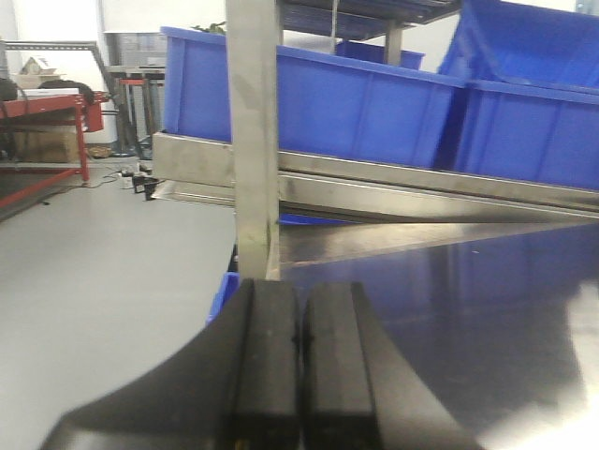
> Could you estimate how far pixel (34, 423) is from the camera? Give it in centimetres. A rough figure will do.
120 centimetres
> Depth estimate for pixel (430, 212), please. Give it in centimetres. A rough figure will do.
71 centimetres
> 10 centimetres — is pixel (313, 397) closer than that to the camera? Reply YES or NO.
YES
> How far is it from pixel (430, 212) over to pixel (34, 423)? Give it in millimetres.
1142 millimetres
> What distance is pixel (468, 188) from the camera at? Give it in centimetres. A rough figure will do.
73 centimetres
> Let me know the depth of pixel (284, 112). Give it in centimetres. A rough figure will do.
72 centimetres
